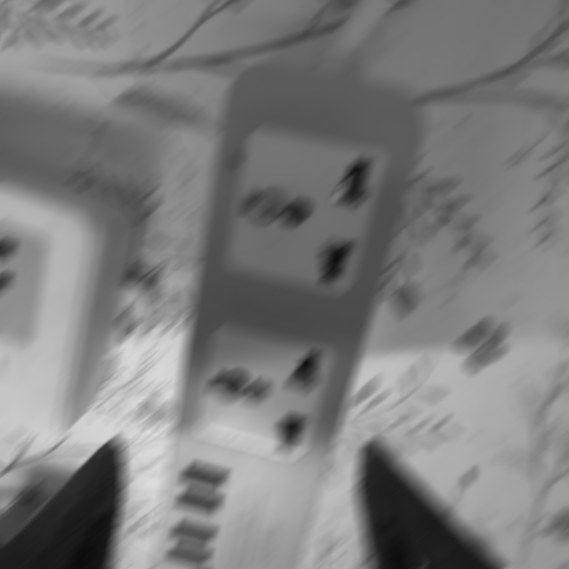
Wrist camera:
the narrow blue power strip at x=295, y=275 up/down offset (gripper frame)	Up by 5 centimeters
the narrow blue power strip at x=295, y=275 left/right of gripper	Right
